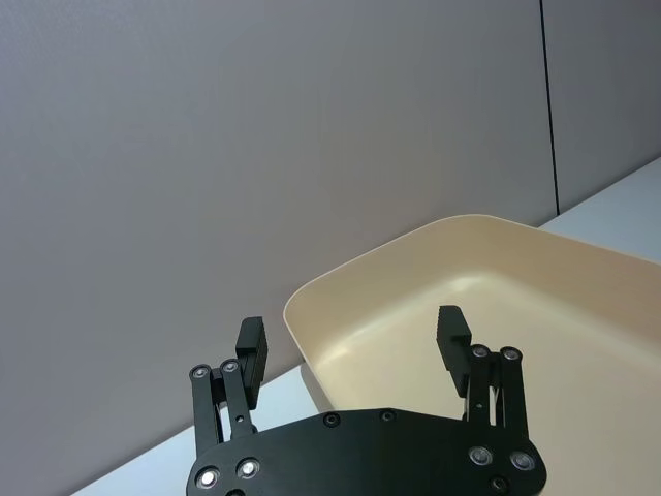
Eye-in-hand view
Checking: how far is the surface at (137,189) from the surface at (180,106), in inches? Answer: 2.8
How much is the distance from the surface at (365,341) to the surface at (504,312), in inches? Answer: 5.5
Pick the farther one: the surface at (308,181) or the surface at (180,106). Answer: surface at (308,181)
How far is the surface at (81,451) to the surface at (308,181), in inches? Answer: 12.1
